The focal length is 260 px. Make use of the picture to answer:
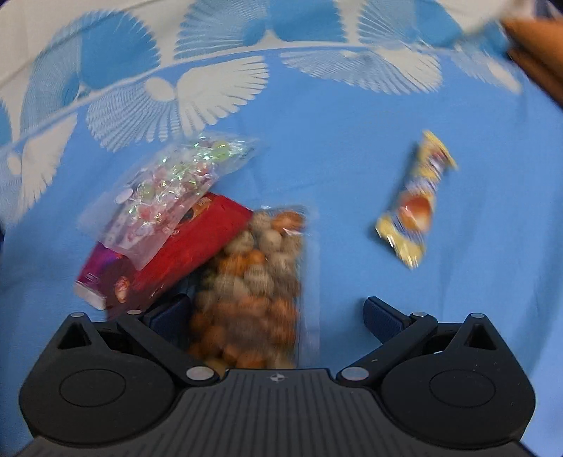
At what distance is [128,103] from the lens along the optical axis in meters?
0.28

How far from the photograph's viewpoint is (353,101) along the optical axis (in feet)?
0.83

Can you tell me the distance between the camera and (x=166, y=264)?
0.13 m

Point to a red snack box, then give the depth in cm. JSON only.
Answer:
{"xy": [183, 253], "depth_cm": 13.7}

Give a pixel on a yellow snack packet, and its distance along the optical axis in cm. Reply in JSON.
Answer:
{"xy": [415, 204], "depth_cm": 16.4}

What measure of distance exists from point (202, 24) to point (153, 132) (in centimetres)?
20.9

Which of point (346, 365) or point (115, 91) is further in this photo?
point (115, 91)

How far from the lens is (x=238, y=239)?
153 mm

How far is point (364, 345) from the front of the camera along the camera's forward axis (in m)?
0.13

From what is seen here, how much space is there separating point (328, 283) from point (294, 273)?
0.073 ft

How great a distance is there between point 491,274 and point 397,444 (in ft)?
0.56

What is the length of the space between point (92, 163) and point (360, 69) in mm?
359

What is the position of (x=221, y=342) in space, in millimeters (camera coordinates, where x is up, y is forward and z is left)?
(-48, 110, 26)

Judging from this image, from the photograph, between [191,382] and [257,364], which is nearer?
[191,382]

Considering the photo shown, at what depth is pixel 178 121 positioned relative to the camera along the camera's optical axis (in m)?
0.26

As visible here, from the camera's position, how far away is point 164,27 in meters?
0.28

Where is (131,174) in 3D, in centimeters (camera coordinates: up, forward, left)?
(5.9, 21.9, 14.0)

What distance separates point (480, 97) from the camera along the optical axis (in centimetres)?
26.4

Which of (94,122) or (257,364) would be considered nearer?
(257,364)
